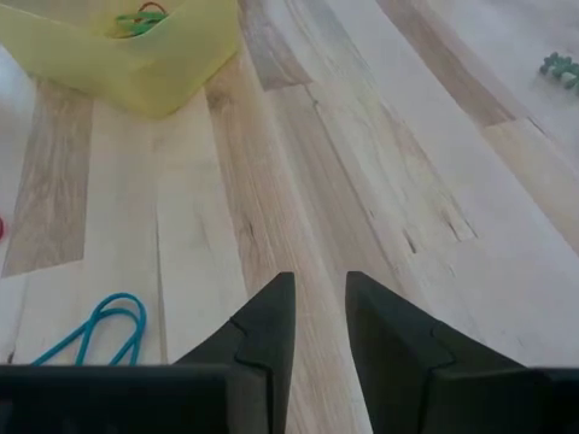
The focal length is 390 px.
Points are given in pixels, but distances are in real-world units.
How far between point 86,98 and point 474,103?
0.30 m

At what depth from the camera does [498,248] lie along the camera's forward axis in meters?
0.21

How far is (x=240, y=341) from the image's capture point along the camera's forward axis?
66 millimetres

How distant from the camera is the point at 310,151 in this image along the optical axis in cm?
26.4

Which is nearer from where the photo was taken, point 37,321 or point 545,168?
point 37,321

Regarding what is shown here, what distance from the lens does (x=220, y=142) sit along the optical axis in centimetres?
27.2

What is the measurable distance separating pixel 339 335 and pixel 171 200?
5.15 inches

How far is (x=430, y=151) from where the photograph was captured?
259 millimetres

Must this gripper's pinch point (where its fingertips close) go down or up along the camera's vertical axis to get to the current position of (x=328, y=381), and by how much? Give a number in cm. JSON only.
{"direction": "down", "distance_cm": 5.6}

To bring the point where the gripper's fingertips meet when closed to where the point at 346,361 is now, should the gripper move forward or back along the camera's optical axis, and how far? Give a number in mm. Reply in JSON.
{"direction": "forward", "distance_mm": 75}

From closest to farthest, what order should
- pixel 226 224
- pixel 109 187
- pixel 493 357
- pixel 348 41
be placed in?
pixel 493 357
pixel 226 224
pixel 109 187
pixel 348 41

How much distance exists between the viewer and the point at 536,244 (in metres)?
0.22

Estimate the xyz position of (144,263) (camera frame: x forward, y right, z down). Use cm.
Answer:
(21.9, -8.2, 2.6)

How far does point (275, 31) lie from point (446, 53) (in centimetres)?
14.8

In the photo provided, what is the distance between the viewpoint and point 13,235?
0.23 m

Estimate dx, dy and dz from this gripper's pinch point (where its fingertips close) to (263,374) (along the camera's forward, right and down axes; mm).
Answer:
(-55, -13, 3)

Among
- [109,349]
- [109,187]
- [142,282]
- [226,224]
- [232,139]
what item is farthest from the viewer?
[232,139]

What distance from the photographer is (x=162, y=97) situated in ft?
0.95

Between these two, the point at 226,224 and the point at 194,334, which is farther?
the point at 226,224

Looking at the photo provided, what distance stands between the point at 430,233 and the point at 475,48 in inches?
7.61

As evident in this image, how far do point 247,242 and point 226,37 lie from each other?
0.638ft

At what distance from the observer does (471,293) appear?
7.90 inches

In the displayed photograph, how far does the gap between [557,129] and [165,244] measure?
0.27 metres

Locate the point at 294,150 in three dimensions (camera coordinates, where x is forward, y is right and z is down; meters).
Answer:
(0.265, 0.004, -0.045)

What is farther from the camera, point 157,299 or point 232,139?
point 232,139

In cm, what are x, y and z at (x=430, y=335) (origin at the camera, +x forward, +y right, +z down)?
(6.9, 2.5, 2.1)

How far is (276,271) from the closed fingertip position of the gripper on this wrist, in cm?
10.5
